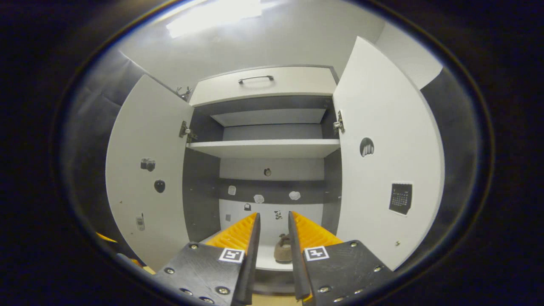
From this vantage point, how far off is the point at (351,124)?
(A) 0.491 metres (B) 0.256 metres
(B)
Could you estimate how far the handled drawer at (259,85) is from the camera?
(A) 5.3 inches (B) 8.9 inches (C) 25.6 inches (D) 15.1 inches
(D)
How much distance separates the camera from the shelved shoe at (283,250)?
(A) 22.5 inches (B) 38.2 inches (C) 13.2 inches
(C)
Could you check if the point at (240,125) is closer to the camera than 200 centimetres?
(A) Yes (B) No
(A)
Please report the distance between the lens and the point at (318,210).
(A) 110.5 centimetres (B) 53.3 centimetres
(B)
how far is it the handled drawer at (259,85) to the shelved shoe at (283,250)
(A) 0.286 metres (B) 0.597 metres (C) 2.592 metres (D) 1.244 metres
(B)
